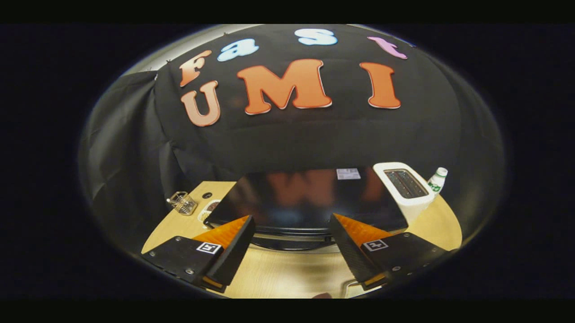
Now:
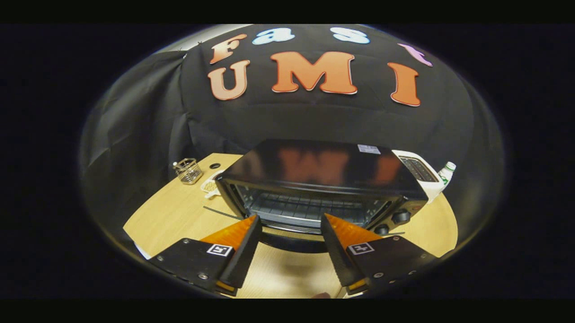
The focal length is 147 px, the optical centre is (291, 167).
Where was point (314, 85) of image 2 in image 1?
[287, 102]
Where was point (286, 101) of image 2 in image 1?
[263, 123]
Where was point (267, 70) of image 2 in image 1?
[237, 90]
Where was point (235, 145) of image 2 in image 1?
[224, 170]
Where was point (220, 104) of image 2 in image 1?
[200, 130]
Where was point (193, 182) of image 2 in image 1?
[190, 213]
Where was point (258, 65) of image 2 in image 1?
[227, 85]
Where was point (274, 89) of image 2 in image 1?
[247, 111]
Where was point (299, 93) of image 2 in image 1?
[274, 113]
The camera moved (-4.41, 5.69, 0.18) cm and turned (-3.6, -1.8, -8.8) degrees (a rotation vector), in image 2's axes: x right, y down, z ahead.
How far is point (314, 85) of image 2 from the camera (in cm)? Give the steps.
Same point in image 1: (287, 102)
Lens distortion: too large to triangulate
Depth by eye ≈ 47.2 cm
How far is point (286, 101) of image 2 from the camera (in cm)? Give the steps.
Same point in image 1: (263, 123)
Lens distortion: too large to triangulate
Depth by eye ≈ 55.2 cm
